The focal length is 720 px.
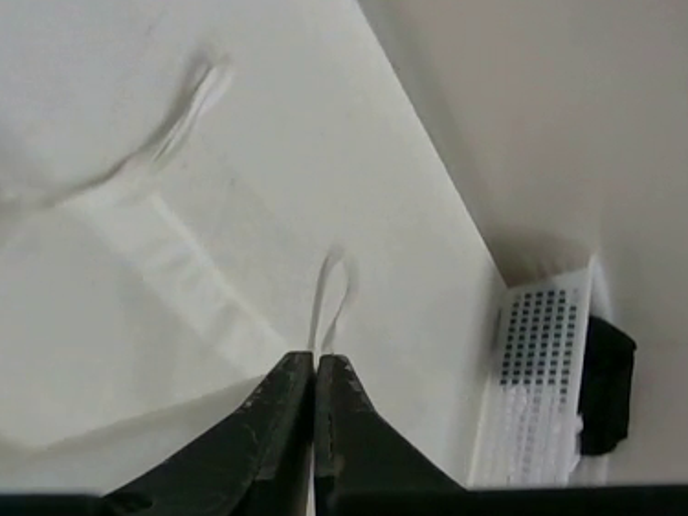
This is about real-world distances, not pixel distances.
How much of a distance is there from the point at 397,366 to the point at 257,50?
28.3 cm

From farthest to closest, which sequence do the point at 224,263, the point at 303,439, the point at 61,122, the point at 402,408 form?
the point at 402,408 > the point at 224,263 > the point at 61,122 > the point at 303,439

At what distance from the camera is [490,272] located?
2.636 feet

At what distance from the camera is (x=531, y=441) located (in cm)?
71.7

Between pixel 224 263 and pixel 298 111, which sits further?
pixel 298 111

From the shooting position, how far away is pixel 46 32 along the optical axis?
0.963 ft

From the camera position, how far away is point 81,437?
0.30 m

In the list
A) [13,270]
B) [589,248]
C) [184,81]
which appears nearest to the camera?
[13,270]

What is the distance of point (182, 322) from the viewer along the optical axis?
0.36 metres

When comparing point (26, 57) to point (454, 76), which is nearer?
point (26, 57)

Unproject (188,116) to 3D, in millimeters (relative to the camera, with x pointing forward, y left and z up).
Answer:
(368, 80, 72)

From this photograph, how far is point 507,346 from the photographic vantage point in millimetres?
794

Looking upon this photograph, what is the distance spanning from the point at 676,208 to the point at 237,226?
18.67 inches

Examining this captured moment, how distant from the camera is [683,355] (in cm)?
92.8

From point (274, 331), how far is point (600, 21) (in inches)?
12.73

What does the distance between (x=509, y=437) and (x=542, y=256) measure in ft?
0.70

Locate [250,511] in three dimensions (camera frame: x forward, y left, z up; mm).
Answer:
(70, 9, -25)

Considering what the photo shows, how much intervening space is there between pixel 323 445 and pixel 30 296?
22.7 centimetres

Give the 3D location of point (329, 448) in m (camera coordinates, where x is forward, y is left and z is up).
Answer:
(0.092, 0.002, -0.025)

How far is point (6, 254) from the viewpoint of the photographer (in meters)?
0.28

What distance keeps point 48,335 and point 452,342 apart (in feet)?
1.55

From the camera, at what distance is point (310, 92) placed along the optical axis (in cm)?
47.1

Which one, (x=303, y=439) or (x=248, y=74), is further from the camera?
(x=248, y=74)
